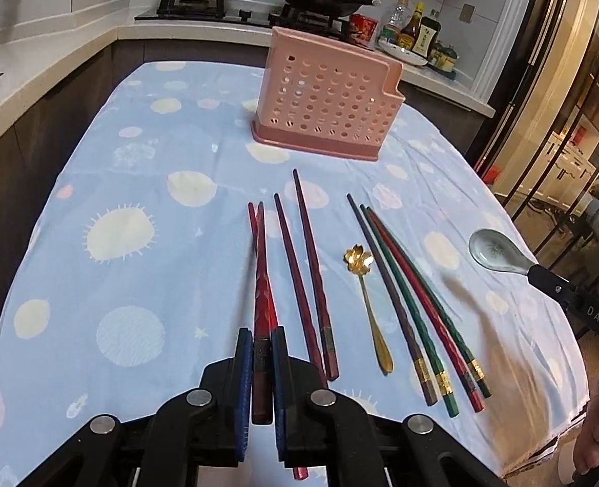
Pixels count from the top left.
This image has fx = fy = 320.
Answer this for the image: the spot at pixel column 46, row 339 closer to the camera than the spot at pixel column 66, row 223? Yes.
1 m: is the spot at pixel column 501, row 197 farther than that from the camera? Yes.
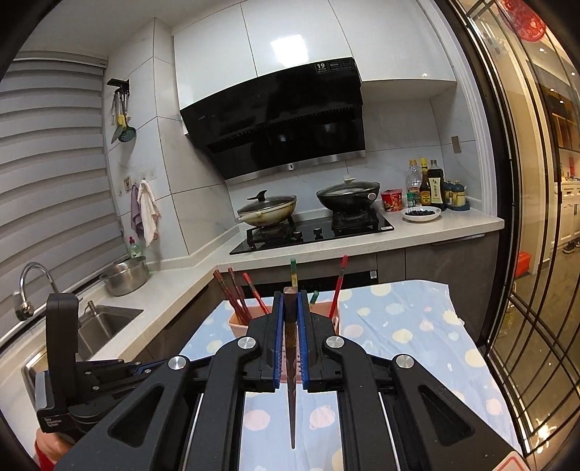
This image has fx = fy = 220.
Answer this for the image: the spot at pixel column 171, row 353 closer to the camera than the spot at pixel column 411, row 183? Yes.
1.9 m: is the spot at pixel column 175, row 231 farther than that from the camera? No.
